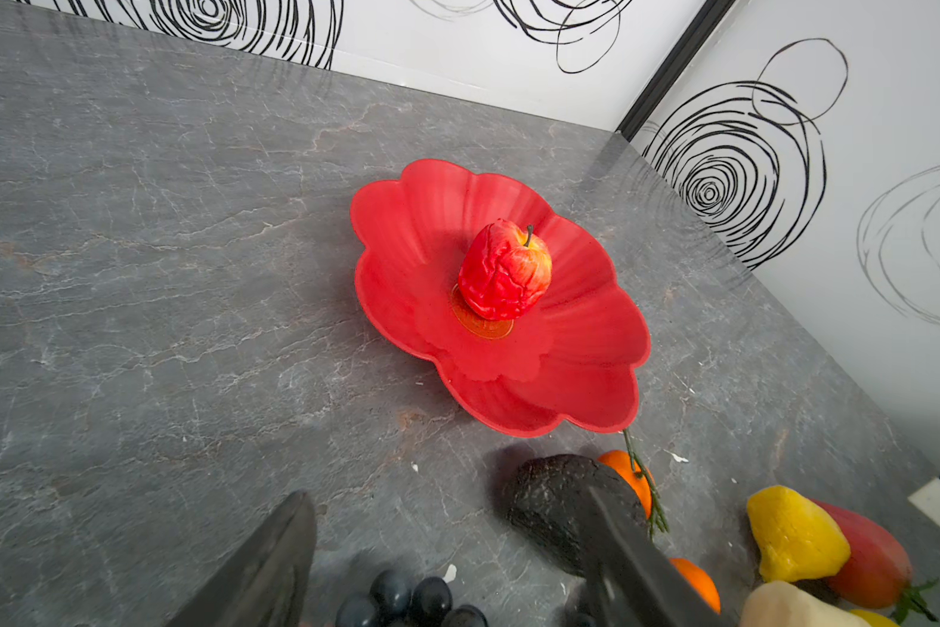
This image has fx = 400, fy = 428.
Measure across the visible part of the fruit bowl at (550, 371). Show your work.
Actual span ≈ 24.7 cm
Edge pixels: (374, 182), (634, 418)
Span in pixels = sqrt((634 - 374)^2 + (418 - 182)^2) = 351 px
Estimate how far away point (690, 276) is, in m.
0.542
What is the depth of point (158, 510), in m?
0.185
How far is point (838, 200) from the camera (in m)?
0.588
